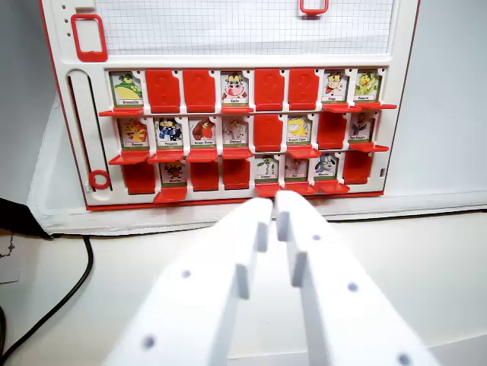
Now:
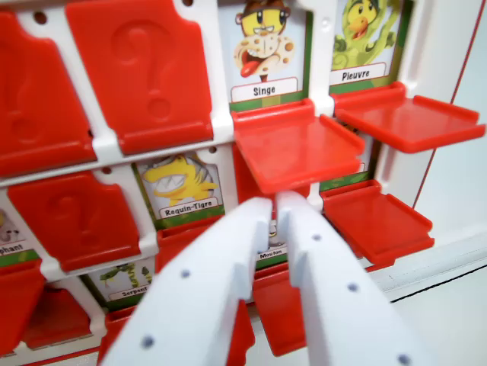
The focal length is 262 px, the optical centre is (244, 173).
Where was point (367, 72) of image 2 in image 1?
[367, 97]
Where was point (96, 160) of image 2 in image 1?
[281, 110]
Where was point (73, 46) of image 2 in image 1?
[287, 79]
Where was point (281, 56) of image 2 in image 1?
[338, 88]
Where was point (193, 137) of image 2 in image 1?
[309, 107]
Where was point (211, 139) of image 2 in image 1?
[314, 109]
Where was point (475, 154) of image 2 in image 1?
[423, 144]
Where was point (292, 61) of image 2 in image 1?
[341, 90]
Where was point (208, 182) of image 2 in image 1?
[306, 130]
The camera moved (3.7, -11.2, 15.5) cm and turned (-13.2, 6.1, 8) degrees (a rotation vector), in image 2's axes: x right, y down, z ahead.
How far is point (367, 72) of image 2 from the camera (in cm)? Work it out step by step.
Same point in image 1: (367, 97)
Lens distortion: small
With the camera's turn undone = (367, 97) rotated by (13.2, -6.1, -8) degrees = (329, 14)
Shift in y = 14 - 72 = -58 px
Pixels from centre = 14 - 173 = -159 px
Depth = (focal length * move down - pixels from centre * move ahead) / shift = (262 * (-11.2) - (-159) * 15.5) / (-58) = (-2934.4 - (-2464.5)) / (-58) = -469.9 / (-58) = 8.1 cm
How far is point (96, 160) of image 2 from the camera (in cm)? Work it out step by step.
Same point in image 1: (281, 110)
Lens distortion: small
With the camera's turn undone = (281, 110) rotated by (13.2, -6.1, -8) degrees = (241, 39)
Shift in x = 241 - 96 = 145 px
Pixels from centre = 241 - 244 = -3 px
Depth = (focal length * move right - pixels from centre * move ahead) / shift = (262 * 3.7 - (-3) * 15.5) / 145 = (969.4 - (-46.5)) / 145 = 1015.9 / 145 = 7.0 cm
